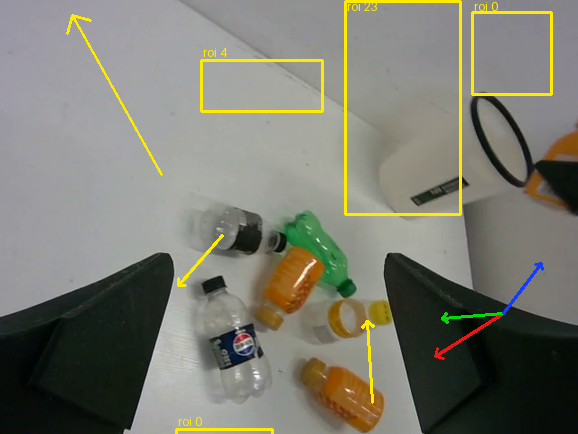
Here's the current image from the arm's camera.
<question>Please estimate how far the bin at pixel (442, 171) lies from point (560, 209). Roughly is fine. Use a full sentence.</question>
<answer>As the crow flies, the bin at pixel (442, 171) to point (560, 209) is 25 cm.</answer>
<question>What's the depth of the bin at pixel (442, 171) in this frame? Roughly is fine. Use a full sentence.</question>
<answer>The distance from the camera to the bin at pixel (442, 171) is 66 cm.</answer>
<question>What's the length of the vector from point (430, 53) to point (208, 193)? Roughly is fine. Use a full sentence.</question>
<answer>The estimated distance from point (208, 193) to point (430, 53) is 49 cm.</answer>
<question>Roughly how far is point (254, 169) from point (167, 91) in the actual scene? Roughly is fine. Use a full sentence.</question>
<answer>The direct distance between point (254, 169) and point (167, 91) works out to 18 cm.</answer>
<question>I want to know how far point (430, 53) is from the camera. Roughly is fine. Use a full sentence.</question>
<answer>The z-distance from the camera to point (430, 53) is 66 cm.</answer>
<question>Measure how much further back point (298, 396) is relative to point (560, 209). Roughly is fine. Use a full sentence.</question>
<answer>Taking point (560, 209) as the reference, point (298, 396) is farther away by 8 cm.</answer>
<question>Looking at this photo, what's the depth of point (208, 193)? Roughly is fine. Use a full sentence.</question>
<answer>From where the picture was taken, point (208, 193) is about 52 cm away.</answer>
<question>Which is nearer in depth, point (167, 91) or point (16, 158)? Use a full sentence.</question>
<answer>For point (167, 91) versus point (16, 158), closer to the camera is point (16, 158).</answer>
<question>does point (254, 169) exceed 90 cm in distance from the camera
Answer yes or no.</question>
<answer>no</answer>
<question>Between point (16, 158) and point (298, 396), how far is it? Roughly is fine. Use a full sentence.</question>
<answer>Point (16, 158) lies at a distance from point (298, 396) of about 47 cm.</answer>
